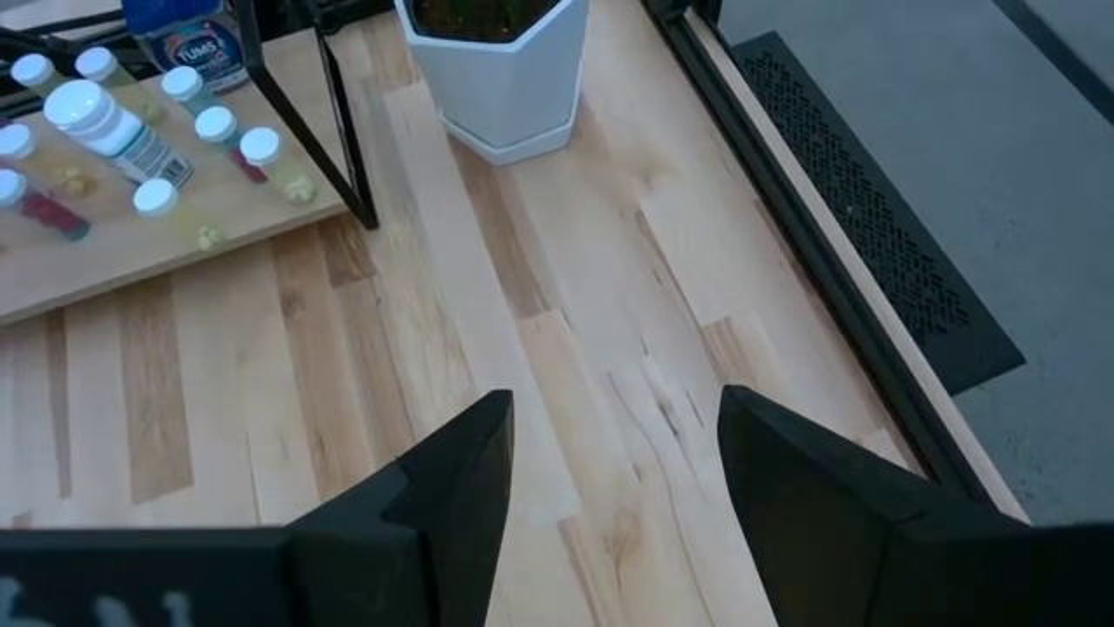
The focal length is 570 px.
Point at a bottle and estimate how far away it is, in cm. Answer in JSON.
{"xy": [82, 112], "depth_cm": 37.7}
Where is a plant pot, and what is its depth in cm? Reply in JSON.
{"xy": [505, 86], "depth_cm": 39.9}
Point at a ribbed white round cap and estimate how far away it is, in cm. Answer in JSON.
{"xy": [214, 124], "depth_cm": 39.4}
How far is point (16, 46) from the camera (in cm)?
47.2
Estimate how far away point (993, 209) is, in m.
1.384
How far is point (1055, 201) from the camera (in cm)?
138.1
